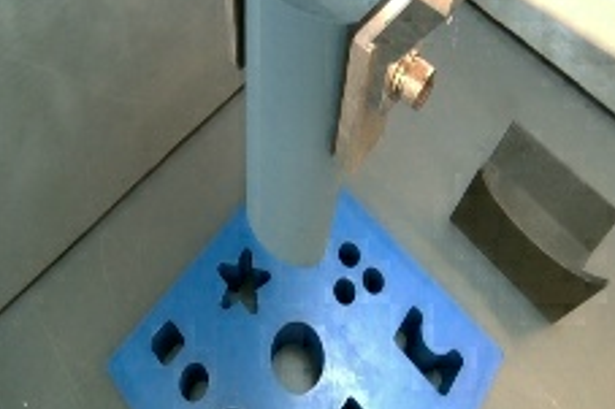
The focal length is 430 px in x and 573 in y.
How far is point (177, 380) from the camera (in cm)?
33.0
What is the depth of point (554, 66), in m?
0.531
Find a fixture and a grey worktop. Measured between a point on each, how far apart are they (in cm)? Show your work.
Fixture: at (537, 215), depth ~ 44.0 cm
Grey worktop: at (71, 71), depth ~ 40.3 cm
Offset in the image plane ~ 48.1 cm
Depth offset = 44.0 - 40.3 = 3.7 cm
Distance = sqrt(offset in the image plane**2 + depth offset**2) = sqrt(48.1**2 + 3.7**2) = 48.2 cm
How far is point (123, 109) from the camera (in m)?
0.433
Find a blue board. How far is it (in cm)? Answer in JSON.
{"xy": [315, 358], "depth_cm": 37.8}
